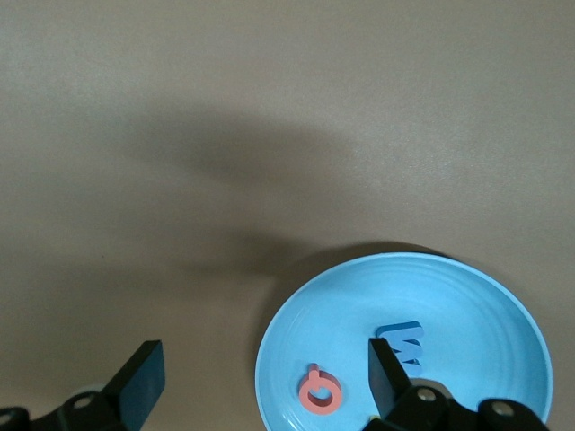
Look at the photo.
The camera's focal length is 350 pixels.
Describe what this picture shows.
A black gripper is held over a plain beige-grey surface, with a round blue plate at the lower right holding a few small letter-shaped pieces, including a blue one and a pinkish-red one.

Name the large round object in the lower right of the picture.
It is a blue plate.

What is the direct line distance between the blue plate at x=485, y=297 and the surface at x=35, y=118 (centimeters)?
34.0

Would you say the surface at x=426, y=79 sits under 10 cm away from the camera?
nope

Between the surface at x=100, y=26 and the surface at x=39, y=406, what's the distance (centimeters)?
31.4

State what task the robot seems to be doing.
The gripper seems to be picking up or placing letter-shaped pieces on a plate.

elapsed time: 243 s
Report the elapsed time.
The elapsed time is 243 seconds.

How far back from the lens is the blue plate at x=485, y=297 (centimeters)?
23.1

